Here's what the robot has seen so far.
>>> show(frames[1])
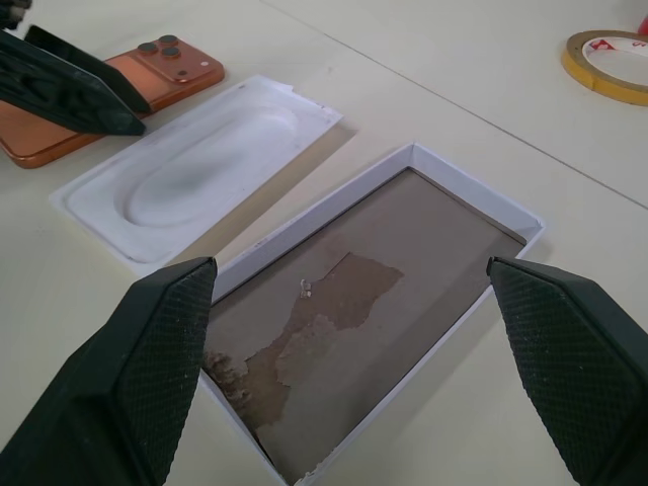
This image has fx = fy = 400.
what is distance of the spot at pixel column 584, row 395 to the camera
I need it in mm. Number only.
67

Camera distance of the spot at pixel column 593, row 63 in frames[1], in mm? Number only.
364

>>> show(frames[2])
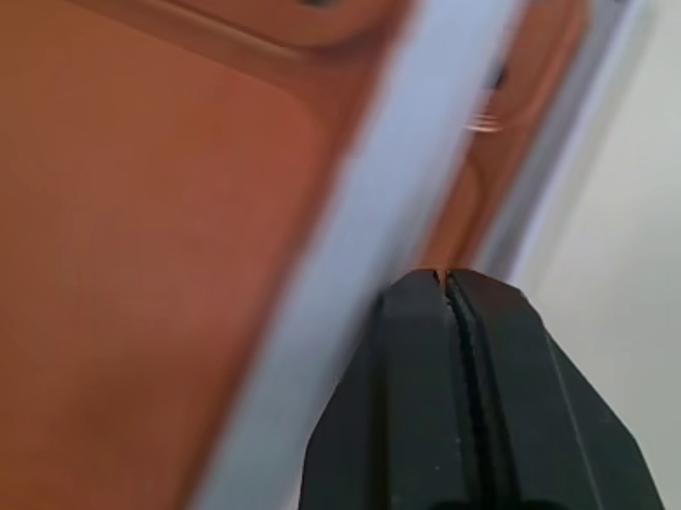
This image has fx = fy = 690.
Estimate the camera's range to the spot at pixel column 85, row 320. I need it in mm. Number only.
84

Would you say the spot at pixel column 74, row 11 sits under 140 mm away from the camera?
yes

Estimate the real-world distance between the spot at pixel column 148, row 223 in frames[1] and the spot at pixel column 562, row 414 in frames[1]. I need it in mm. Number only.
214

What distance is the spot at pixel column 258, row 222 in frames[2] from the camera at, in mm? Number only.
85

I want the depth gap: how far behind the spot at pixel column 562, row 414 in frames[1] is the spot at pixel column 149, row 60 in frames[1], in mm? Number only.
240

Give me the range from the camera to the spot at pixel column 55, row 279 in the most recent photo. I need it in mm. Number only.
85

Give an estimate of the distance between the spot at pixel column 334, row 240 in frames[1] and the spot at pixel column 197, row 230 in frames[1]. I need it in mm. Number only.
77

